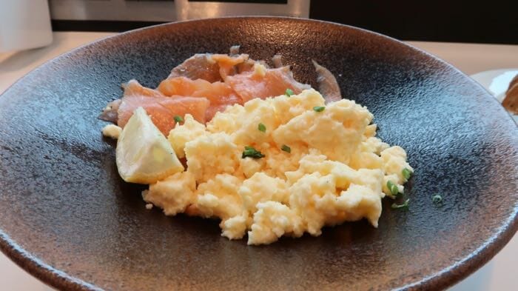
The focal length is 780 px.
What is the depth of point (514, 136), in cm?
42.8
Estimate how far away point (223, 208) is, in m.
0.40
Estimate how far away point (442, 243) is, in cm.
37.2
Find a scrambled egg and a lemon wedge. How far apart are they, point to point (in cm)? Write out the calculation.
Scrambled egg: at (280, 167), depth ≈ 41.8 cm
Lemon wedge: at (144, 152), depth ≈ 41.7 cm
Gap in the image plane ≈ 7.4 cm
Depth gap = 41.8 − 41.7 = 0.1 cm
Distance = √(gap in the image plane² + depth gap²) = √(7.4² + 0.1²) = 7.4 cm
